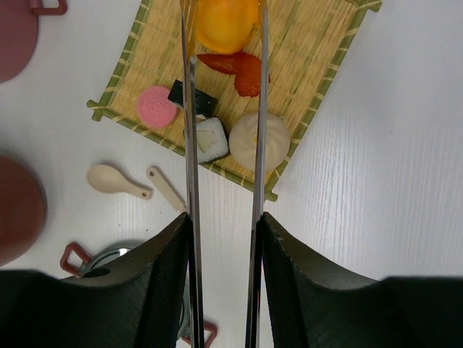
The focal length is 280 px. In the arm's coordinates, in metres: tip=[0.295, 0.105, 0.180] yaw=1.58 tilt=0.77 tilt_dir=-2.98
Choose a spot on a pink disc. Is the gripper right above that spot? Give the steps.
Pink disc: pixel (156, 112)
Where the gripper would land: (247, 180)
Offset right in the picture ≈ -0.097 m
Offset up in the picture ≈ 0.071 m
Picture right, in the arm's axes = (cos(yaw), sin(yaw)) = (cos(1.58), sin(1.58)) = (-0.009, 1.000)
Picture up, in the arm's axes = (-sin(yaw), cos(yaw)) = (-1.000, -0.009)
Move = offset right × picture right + offset up × picture up = -0.097 × (-0.009, 1.000) + 0.071 × (-1.000, -0.009) = (-0.070, -0.098) m
New position = tip + move = (0.295, 0.105) + (-0.070, -0.098) = (0.225, 0.007) m
Distance to move = √((-0.070)² + (-0.098)²) = 0.120 m
Lined up (within 0.02 m)? 0.120 ≥ 0.02, so no
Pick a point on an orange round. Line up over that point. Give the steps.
Orange round: pixel (227, 25)
Where the gripper would land: (247, 180)
Offset right in the picture ≈ -0.019 m
Offset up in the picture ≈ 0.147 m
Picture right, in the arm's axes = (cos(yaw), sin(yaw)) = (cos(1.58), sin(1.58)) = (-0.009, 1.000)
Picture up, in the arm's axes = (-sin(yaw), cos(yaw)) = (-1.000, -0.009)
Move = offset right × picture right + offset up × picture up = -0.019 × (-0.009, 1.000) + 0.147 × (-1.000, -0.009) = (-0.147, -0.020) m
New position = tip + move = (0.295, 0.105) + (-0.147, -0.020) = (0.148, 0.085) m
Distance to move = √((-0.147)² + (-0.020)²) = 0.148 m
Lined up before the move (within 0.02 m)? 0.148 ≥ 0.02, so no
